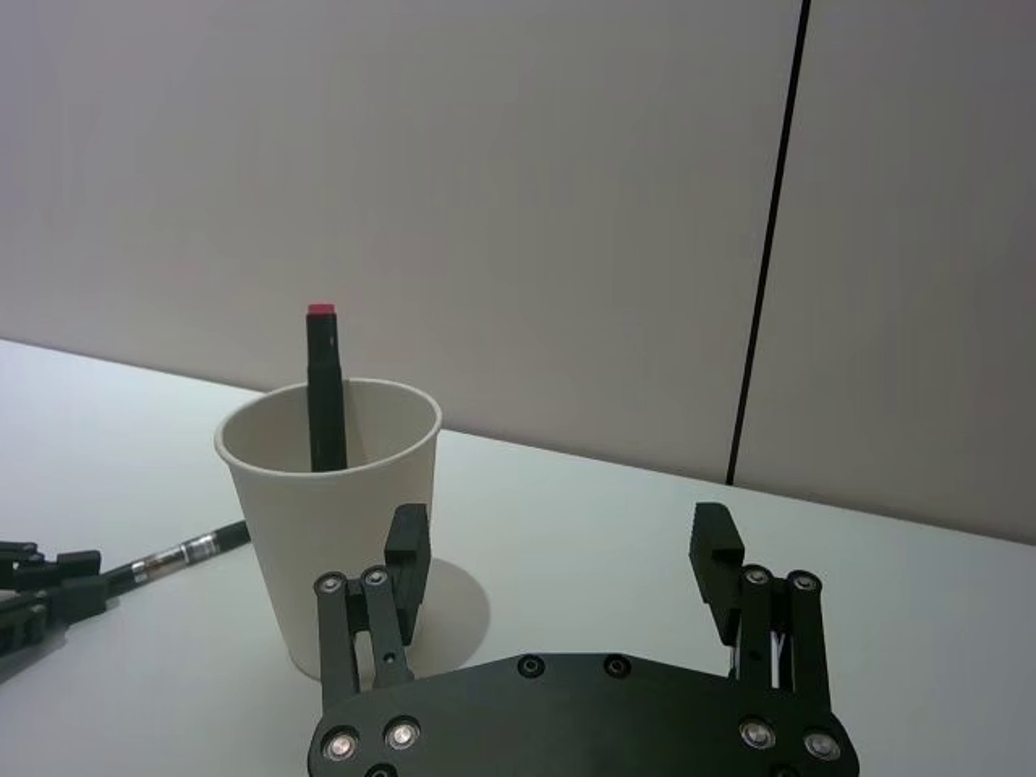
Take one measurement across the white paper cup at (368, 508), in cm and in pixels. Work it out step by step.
Actual span ≈ 7.1 cm
Opposite edges: (254, 549), (431, 486)
Apparent span = √((431 - 254)² + (549 - 486)²) = 188 px
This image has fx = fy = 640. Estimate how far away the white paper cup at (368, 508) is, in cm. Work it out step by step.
Depth = focal length × actual span / apparent span = 640 × 7.1 / 188 = 24.2 cm
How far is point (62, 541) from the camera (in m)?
0.362
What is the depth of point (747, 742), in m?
0.102
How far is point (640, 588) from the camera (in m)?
0.334
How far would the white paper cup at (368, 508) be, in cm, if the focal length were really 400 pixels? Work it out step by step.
Depth = focal length × actual span / apparent span = 400 × 7.1 / 188 = 15.1 cm
